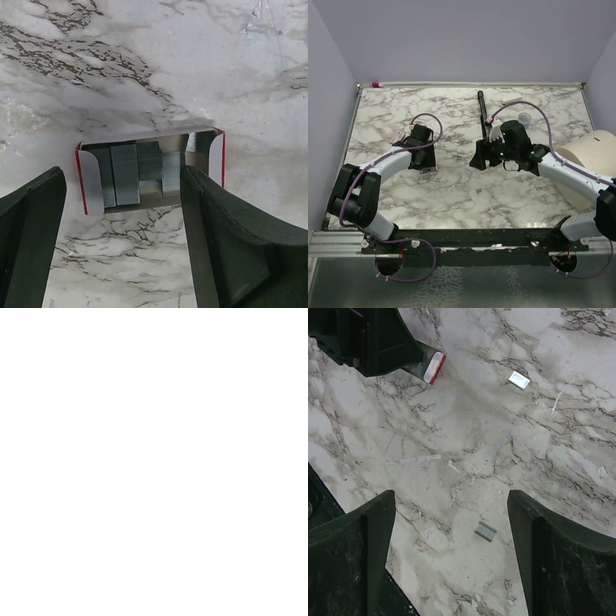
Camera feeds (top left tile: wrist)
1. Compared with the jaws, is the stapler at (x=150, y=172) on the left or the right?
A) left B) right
B
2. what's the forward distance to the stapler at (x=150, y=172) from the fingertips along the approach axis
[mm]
8 millimeters
